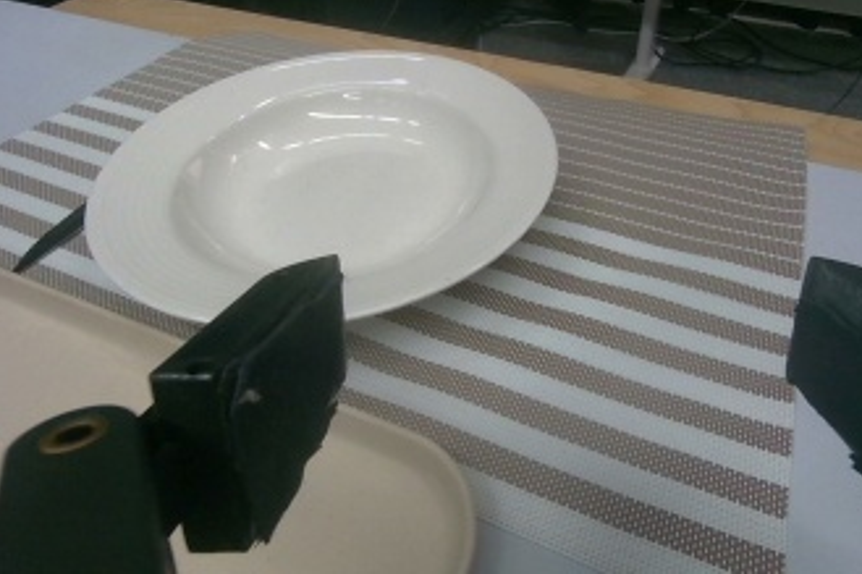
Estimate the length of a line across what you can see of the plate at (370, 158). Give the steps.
Real size ~ 20.5 cm
Edge pixels: (94, 190), (553, 182)
Apparent size = sqrt((553 - 94)**2 + (190 - 182)**2) = 459 px
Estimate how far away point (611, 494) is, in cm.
19.0
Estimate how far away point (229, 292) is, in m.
0.219
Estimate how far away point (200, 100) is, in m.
0.307
